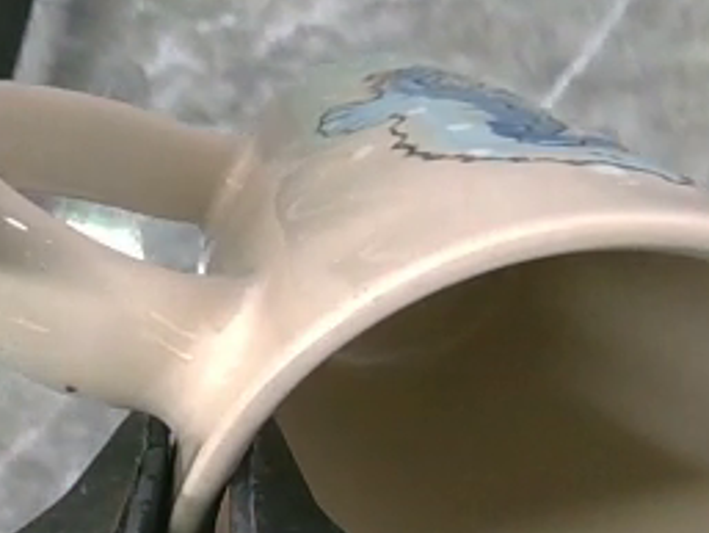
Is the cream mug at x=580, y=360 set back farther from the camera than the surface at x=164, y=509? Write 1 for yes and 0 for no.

1

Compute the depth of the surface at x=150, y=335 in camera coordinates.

12 cm

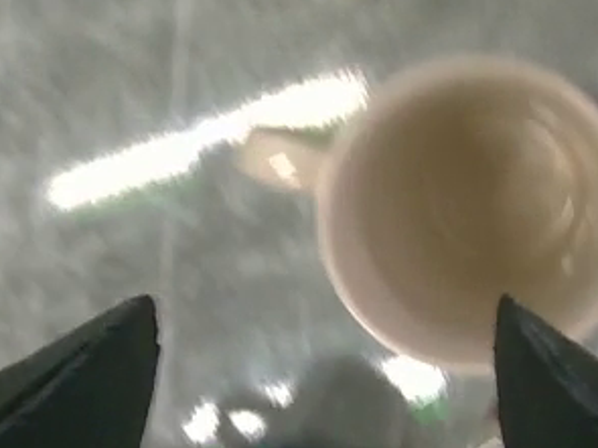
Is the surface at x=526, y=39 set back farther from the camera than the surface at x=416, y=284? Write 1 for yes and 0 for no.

1

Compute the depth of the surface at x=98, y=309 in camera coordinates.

43 cm

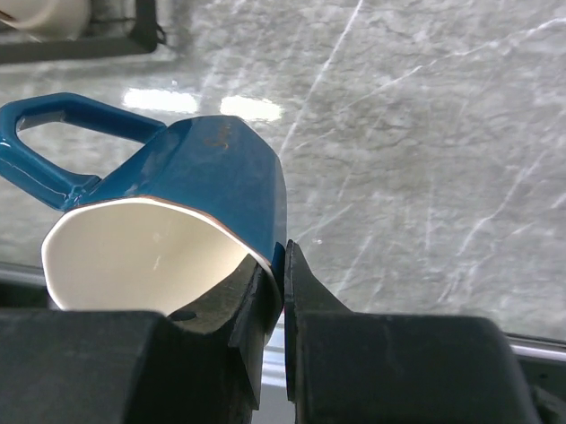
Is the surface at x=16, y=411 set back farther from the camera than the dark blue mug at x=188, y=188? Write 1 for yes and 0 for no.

0

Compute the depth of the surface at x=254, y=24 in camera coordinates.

36 cm

